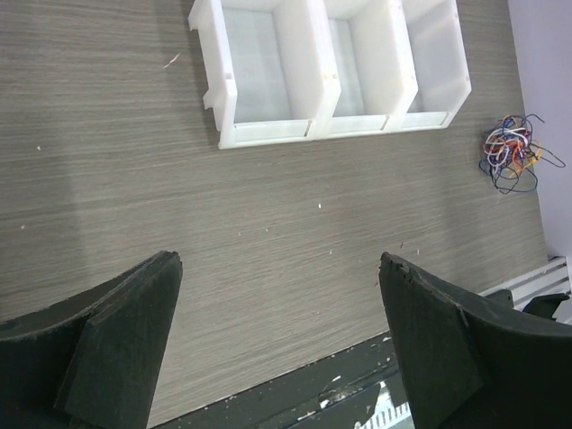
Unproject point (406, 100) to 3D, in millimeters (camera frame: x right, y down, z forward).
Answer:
(153, -144, 446)

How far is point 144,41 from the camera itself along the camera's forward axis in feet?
1.221

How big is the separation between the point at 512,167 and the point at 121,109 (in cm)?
59.9

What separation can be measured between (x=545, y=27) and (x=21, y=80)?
2.818ft

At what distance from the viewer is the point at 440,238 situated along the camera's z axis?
556 mm

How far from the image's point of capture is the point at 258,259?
1.358 feet

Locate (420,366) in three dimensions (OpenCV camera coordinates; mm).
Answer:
(41, 46, 106)

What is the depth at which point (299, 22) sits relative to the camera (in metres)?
0.393

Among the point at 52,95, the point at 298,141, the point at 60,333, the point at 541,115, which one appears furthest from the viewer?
the point at 541,115

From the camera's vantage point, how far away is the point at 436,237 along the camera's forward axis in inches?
21.77

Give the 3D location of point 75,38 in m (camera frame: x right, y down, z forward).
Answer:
(-0.206, -0.172, 0.343)

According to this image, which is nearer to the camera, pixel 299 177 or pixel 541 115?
pixel 299 177

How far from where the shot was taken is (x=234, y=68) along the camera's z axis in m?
0.414

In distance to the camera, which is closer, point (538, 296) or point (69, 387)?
point (69, 387)

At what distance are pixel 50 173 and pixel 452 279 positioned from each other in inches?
22.04

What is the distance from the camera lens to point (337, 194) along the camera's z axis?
0.471 meters

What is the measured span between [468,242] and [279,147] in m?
0.373

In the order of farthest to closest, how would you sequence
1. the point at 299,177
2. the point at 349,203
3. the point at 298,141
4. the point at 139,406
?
the point at 349,203 > the point at 299,177 > the point at 298,141 > the point at 139,406

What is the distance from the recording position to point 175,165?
37.8cm

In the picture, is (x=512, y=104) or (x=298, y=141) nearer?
(x=298, y=141)

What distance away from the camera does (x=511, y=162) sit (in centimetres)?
58.1

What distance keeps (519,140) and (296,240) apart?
426mm

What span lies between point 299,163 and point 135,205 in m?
0.200
